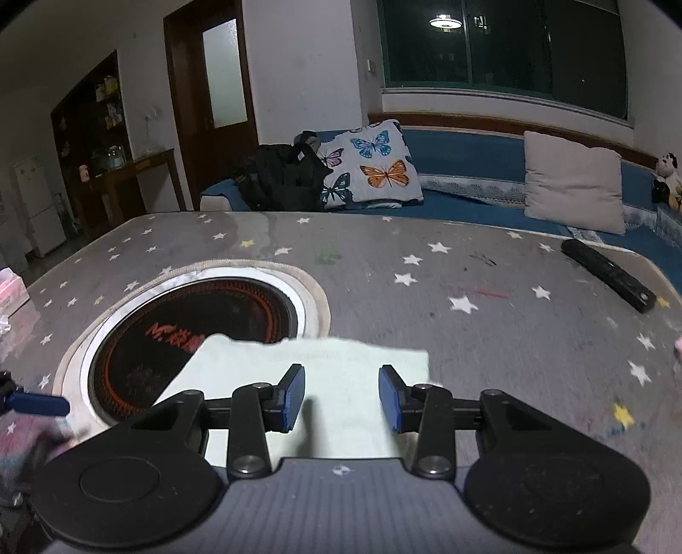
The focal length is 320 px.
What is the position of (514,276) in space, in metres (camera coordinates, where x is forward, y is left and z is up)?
(0.324, -0.199, 0.021)

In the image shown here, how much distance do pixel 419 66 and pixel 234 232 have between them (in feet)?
7.746

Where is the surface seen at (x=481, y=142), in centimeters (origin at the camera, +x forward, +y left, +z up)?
(144.3, -75.2, 82.0)

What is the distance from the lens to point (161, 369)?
25.6cm

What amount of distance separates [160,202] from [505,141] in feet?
10.066

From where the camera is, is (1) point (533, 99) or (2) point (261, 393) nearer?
(2) point (261, 393)

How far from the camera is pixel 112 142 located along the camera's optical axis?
264.5cm

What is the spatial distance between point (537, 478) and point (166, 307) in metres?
0.390

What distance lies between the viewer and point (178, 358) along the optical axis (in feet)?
0.879

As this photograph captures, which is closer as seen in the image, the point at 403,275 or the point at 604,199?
the point at 403,275

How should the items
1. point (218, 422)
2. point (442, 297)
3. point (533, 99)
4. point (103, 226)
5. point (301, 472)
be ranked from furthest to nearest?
point (103, 226)
point (533, 99)
point (442, 297)
point (218, 422)
point (301, 472)

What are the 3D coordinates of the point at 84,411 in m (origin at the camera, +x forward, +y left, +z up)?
(0.203, 0.235, -0.106)

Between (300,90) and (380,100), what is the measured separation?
0.674 m

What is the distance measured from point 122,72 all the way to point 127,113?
19.08 inches

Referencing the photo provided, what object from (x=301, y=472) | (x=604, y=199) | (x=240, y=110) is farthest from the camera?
(x=240, y=110)

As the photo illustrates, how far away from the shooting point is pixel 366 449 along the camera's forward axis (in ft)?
0.440

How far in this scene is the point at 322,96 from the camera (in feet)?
5.735

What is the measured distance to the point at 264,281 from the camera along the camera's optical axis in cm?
36.9

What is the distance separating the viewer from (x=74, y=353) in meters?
0.271

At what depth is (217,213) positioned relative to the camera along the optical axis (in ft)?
2.049

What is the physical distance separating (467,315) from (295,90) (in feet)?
6.798

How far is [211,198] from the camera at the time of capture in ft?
4.597
